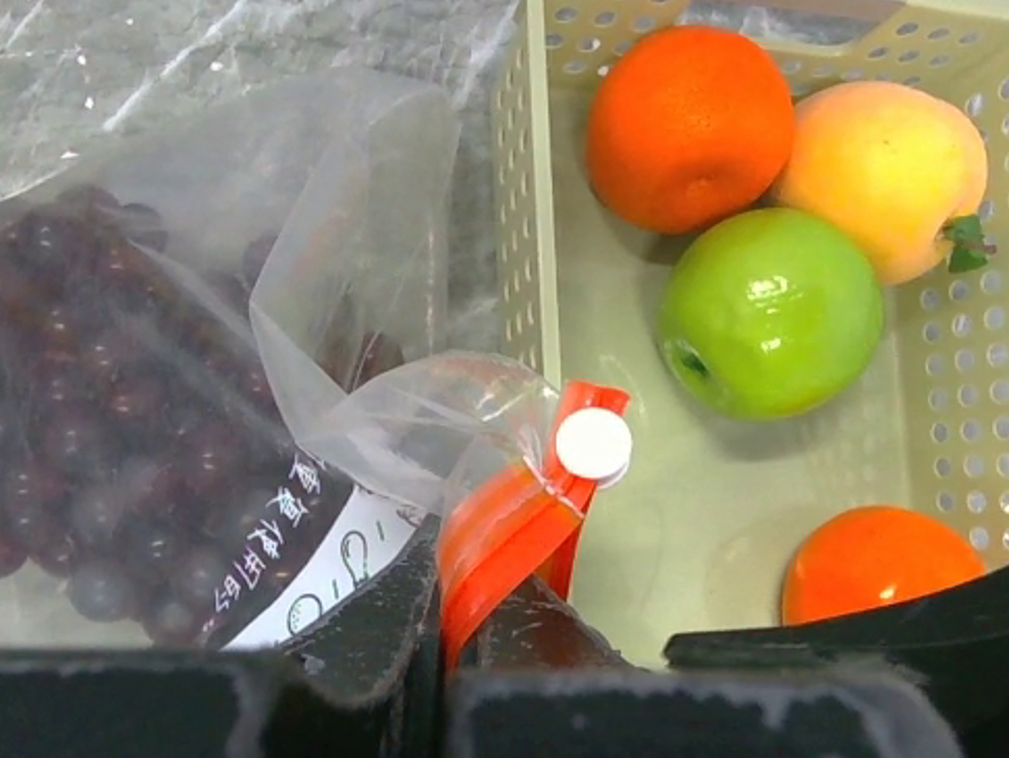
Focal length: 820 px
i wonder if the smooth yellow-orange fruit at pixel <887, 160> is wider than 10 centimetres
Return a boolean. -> false
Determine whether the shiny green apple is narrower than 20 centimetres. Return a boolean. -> true
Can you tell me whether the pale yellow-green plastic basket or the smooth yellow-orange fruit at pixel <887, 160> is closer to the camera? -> the smooth yellow-orange fruit
